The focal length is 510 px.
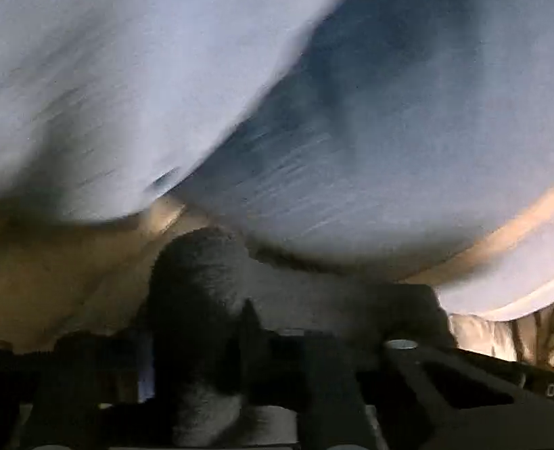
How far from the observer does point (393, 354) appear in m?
0.094

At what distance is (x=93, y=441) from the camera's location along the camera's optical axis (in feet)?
0.206

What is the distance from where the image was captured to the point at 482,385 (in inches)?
3.29

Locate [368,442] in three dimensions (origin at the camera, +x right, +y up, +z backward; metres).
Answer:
(0.014, -0.031, -0.067)

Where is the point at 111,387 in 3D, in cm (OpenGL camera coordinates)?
(-3.0, -3.1, -8.8)

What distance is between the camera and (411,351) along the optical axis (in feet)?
0.317

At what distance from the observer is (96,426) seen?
0.066m

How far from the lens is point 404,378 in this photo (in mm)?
85

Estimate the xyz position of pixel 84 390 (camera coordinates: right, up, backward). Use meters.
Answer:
(-0.031, -0.027, -0.074)

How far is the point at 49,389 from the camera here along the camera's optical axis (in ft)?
0.239

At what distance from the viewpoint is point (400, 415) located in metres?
0.082

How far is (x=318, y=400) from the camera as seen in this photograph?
77 millimetres
